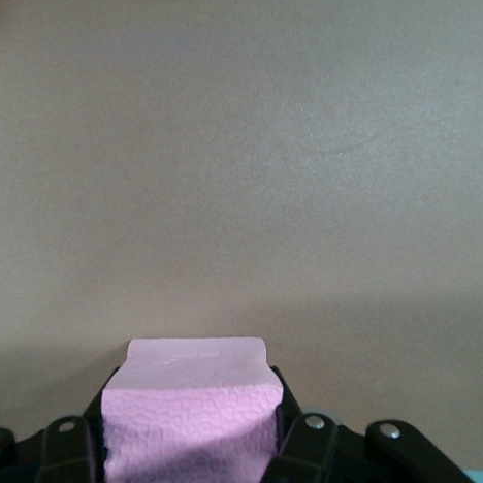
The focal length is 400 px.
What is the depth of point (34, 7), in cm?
18.5
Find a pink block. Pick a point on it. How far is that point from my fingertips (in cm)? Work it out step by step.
Where the fingertips would meet: at (198, 382), depth ≈ 16.4 cm
Pink block: at (188, 405), depth ≈ 11.5 cm
Ahead = object depth - fingertip depth = 11.5 - 16.4 = -4.9 cm
Right of the fingertips ≈ 0.0 cm
Down from the fingertips ≈ -1.1 cm
Distance = √(ahead² + right² + down²) = √((-4.9)² + 0.0² + (-1.1)²) = 5.0 cm
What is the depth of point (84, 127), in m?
0.19
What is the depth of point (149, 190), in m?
0.19
